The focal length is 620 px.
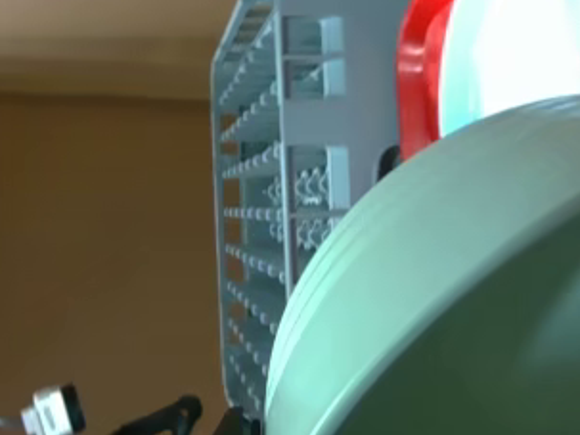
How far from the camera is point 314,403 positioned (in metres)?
0.071

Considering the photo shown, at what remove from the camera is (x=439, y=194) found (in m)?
0.083

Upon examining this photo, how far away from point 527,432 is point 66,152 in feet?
3.378

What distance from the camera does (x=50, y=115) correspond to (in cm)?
105.9

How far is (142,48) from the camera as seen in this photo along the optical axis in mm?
994

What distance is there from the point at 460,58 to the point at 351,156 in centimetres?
12.4

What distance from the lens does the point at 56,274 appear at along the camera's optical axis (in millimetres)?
1027

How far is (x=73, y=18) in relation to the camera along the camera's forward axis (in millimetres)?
877

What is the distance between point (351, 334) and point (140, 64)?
1043 mm

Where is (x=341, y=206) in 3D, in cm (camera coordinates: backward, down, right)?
(-45.9, -0.9, 3.7)

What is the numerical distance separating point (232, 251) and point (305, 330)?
0.794 meters

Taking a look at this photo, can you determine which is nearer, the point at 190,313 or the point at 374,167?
the point at 374,167

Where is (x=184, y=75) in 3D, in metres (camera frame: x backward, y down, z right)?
(-1.090, -0.251, -0.187)

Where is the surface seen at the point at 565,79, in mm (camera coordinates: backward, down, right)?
(-285, -63, 125)

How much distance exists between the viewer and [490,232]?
6.7 cm

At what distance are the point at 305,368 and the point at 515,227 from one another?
1.25 inches

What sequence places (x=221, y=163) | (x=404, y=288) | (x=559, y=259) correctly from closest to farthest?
(x=404, y=288) < (x=559, y=259) < (x=221, y=163)

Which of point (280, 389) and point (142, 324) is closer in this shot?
point (280, 389)

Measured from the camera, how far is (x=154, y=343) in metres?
1.051

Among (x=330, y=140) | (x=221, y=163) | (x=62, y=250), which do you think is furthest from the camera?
(x=62, y=250)

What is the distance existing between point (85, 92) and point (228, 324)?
1.661 feet

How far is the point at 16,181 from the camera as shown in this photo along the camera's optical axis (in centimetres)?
102.9

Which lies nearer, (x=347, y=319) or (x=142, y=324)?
(x=347, y=319)
